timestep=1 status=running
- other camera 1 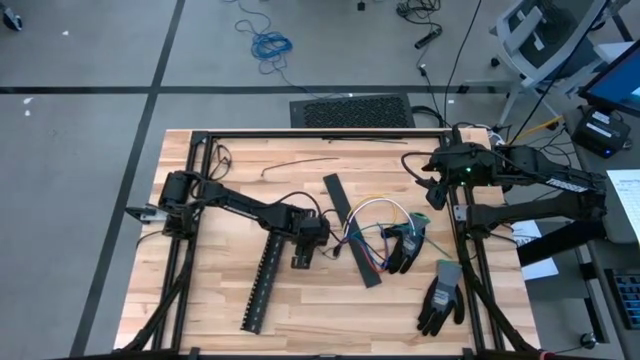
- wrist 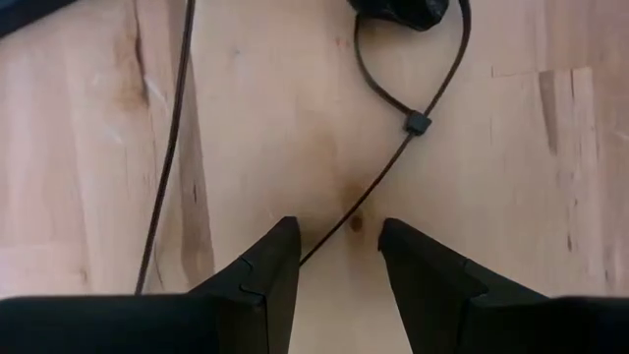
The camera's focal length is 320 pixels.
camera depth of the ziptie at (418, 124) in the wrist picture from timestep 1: 10.5 cm
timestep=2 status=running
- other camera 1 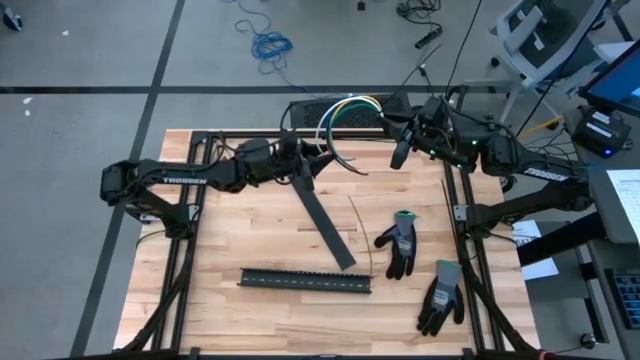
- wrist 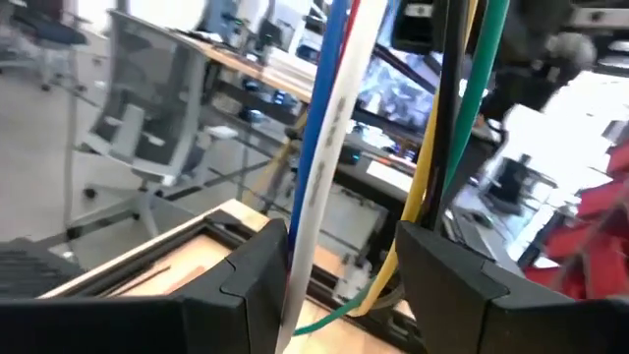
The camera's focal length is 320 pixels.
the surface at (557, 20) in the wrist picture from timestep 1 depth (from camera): 10.5 cm
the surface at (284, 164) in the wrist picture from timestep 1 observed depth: 10.9 cm
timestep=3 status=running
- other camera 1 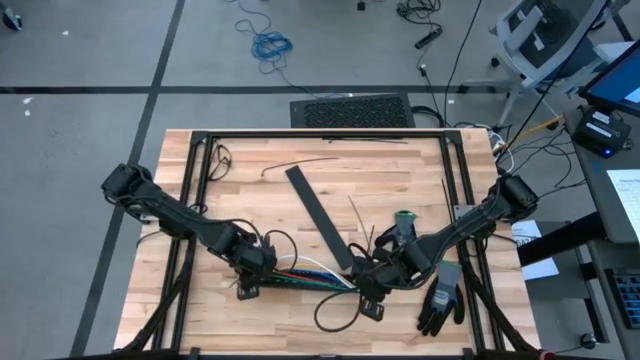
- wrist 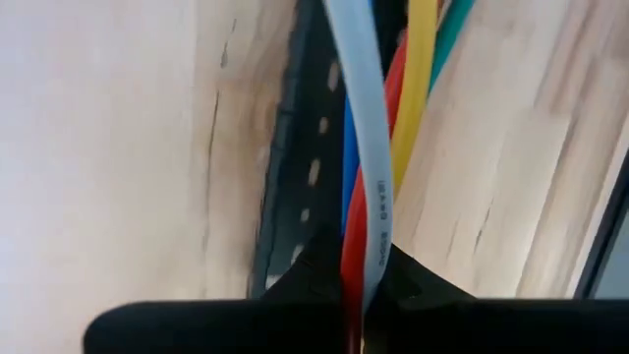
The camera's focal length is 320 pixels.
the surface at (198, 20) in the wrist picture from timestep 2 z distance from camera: 348.9 cm
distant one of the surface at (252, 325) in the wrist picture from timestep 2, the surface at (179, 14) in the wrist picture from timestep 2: the surface at (179, 14) in the wrist picture from timestep 2
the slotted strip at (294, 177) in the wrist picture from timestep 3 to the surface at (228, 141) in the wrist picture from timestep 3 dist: 3.6 cm
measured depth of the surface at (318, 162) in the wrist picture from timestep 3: 15.3 cm
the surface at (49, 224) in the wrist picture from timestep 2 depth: 156.8 cm
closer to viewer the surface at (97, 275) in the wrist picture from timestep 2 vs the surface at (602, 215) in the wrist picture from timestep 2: the surface at (97, 275) in the wrist picture from timestep 2
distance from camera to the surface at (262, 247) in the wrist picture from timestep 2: 8.1 cm
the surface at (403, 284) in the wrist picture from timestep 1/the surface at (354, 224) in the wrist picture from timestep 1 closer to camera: the surface at (403, 284) in the wrist picture from timestep 1
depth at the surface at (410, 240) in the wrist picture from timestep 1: 8.6 cm
